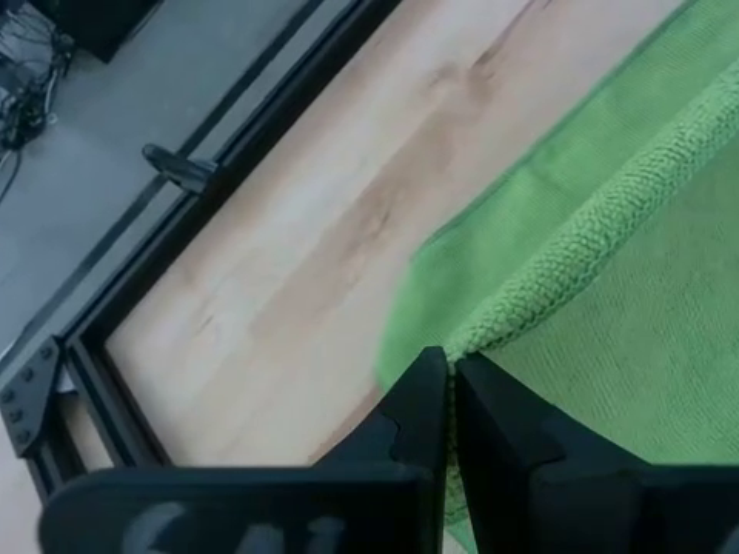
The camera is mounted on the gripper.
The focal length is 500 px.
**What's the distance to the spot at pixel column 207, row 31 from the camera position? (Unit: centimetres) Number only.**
213.4

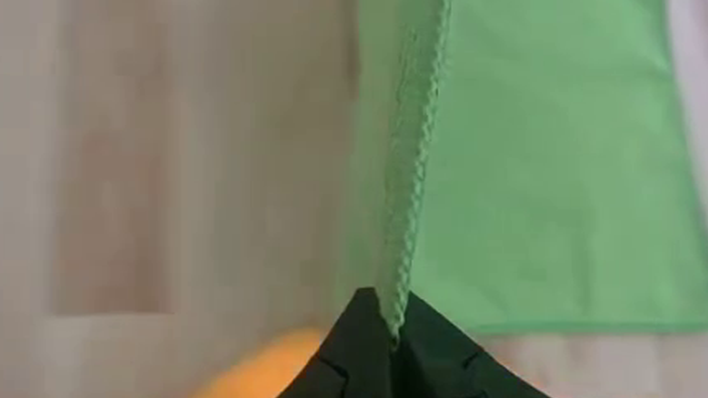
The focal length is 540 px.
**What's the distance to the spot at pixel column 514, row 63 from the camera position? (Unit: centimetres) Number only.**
31.6

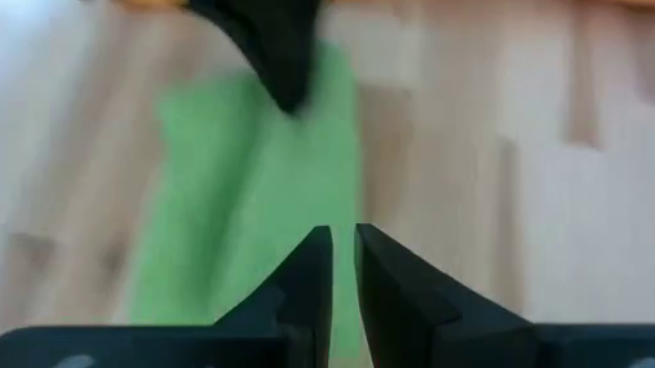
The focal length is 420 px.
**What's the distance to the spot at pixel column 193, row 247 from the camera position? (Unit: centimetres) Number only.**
22.7

